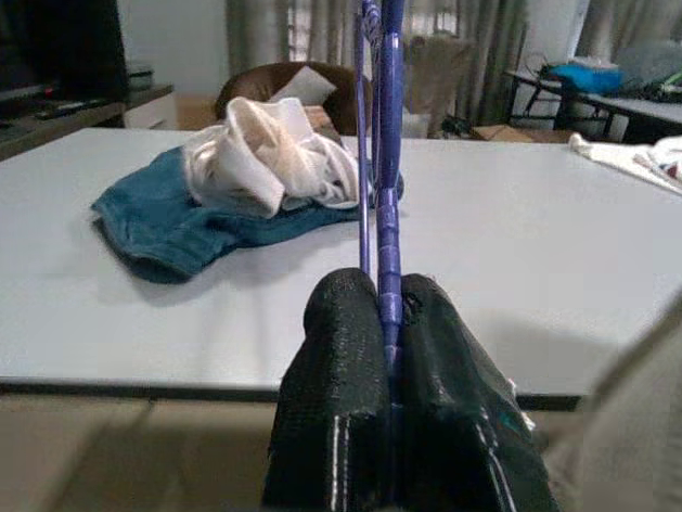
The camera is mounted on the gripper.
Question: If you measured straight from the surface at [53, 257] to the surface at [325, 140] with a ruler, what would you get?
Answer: about 270mm

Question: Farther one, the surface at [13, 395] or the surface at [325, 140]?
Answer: the surface at [325, 140]

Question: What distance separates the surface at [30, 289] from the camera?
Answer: about 358mm

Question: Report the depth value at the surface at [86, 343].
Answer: about 304mm

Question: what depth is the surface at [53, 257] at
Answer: about 401mm

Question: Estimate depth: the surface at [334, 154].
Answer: about 432mm

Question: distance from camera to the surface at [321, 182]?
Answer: about 423mm

